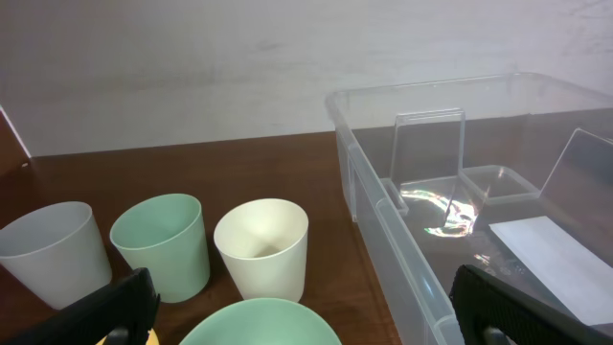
**Question:** How far is pixel (597,312) from where the picture was taken (centimetres)?
**Answer:** ~25.3 cm

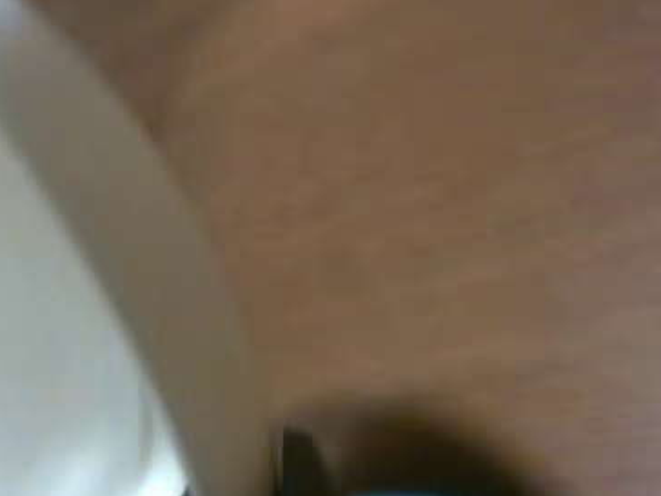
**Question:** How far is pixel (413,198) from where the picture was taken (centimetres)?
**Answer:** ~27.9 cm

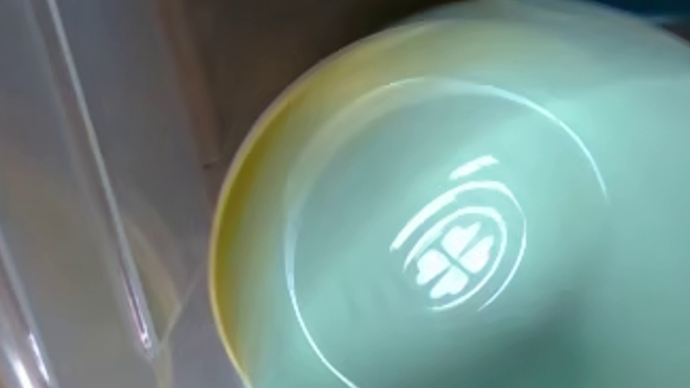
**Question:** How far is pixel (639,15) from where the picture was taken (centimetres)?
**Answer:** ~15.2 cm

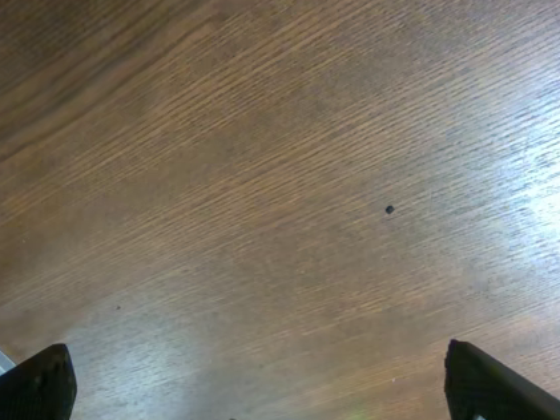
**Question:** How far is pixel (490,17) from where the picture was taken (centimetres)?
**Answer:** ~19.2 cm

